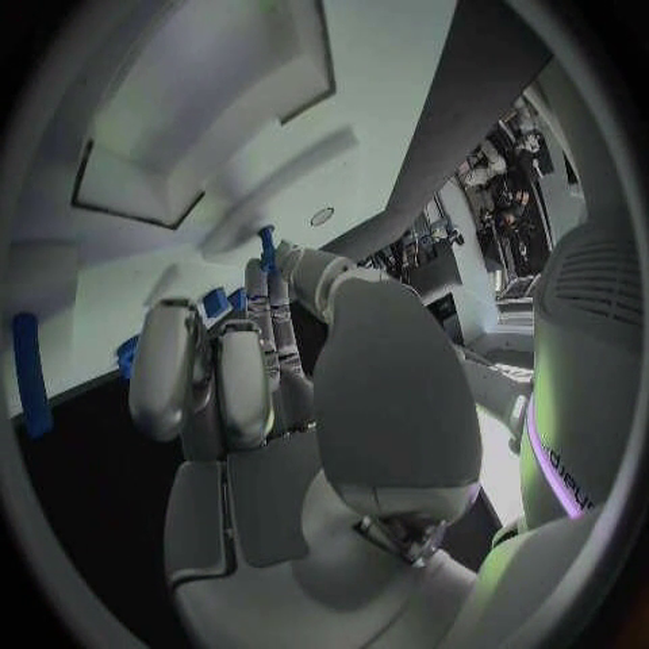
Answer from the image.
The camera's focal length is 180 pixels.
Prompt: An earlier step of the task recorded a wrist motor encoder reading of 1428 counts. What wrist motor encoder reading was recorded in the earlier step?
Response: 1428 counts

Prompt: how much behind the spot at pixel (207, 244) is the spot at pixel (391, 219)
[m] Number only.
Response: 0.199

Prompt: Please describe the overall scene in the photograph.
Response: A grey, jointed robotic hand fills the centre of a circular fisheye view, with a pale surface bearing recessed shapes and several blue pieces beyond it. On the right is a light-coloured robot body part with a glowing purple strip and a vented section. A cluttered area of equipment appears in the background at the upper right.

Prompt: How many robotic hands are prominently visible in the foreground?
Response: One hand

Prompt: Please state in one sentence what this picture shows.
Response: The picture is a fisheye view of a grey robotic hand reaching towards a pale panel with blue pieces near it.

